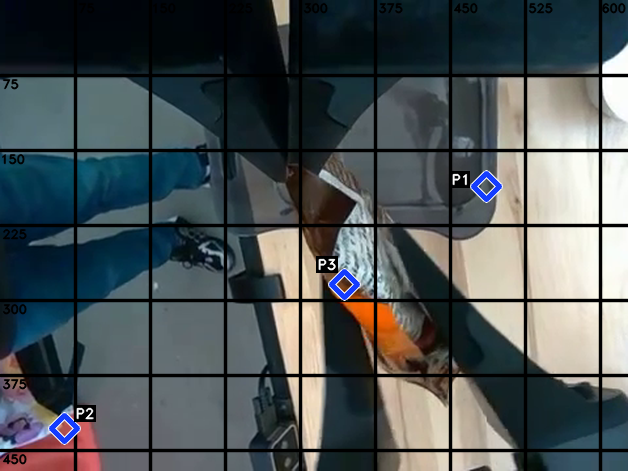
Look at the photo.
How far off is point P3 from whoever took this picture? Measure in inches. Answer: 4.3 inches.
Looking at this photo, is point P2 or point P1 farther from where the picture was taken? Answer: Point P2.
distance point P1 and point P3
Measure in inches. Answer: 9.5 inches.
